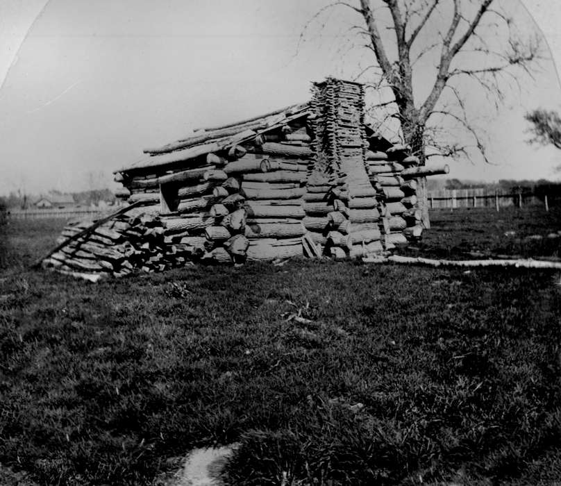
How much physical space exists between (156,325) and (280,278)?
3068mm

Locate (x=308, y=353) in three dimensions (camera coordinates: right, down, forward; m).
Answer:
(0.34, 1.35, 5.32)

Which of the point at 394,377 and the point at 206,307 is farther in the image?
the point at 206,307

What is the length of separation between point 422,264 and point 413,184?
584 centimetres

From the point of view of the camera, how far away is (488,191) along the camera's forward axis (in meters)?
34.8

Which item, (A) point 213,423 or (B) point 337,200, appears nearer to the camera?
(A) point 213,423

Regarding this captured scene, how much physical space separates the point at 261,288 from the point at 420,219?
942 cm

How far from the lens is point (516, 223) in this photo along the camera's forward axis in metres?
20.1

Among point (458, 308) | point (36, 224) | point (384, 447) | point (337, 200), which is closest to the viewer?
point (384, 447)

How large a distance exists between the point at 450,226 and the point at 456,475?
63.7 feet

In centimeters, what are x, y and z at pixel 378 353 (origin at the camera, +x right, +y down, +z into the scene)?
(119, 133, 528)

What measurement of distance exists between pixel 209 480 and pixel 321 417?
3.57 feet

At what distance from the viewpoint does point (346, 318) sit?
6.56 metres

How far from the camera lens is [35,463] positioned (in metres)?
3.53

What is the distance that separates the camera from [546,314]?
247 inches

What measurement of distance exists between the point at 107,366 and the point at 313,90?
10.5m

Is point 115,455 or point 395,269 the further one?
point 395,269

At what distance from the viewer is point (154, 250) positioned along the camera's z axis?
11.5 meters

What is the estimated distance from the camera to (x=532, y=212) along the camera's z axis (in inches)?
975

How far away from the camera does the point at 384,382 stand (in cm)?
452

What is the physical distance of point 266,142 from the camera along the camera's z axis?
12359 millimetres

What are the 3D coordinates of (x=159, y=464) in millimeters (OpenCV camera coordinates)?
(-954, 1742, 3430)

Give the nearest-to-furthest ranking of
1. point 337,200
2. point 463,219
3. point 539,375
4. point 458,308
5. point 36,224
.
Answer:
1. point 539,375
2. point 458,308
3. point 337,200
4. point 463,219
5. point 36,224
